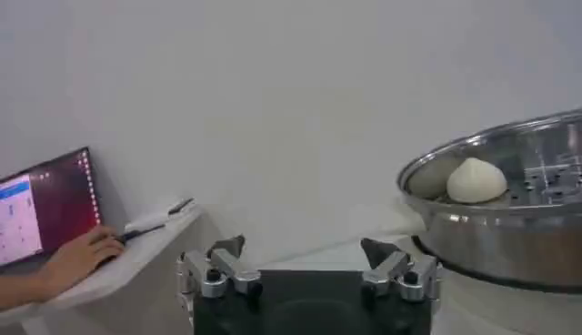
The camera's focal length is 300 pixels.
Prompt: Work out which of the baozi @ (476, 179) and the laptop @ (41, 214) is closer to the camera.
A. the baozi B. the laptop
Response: A

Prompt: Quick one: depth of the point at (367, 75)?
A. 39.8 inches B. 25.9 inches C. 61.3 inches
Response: B

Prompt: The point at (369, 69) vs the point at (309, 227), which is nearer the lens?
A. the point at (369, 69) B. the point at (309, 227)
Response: A

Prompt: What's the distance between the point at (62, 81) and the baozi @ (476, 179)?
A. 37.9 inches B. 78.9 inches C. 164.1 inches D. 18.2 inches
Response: A

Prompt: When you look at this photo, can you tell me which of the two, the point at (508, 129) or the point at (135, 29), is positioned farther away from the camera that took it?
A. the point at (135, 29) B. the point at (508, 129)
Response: A

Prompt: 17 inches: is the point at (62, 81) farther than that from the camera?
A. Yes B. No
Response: A

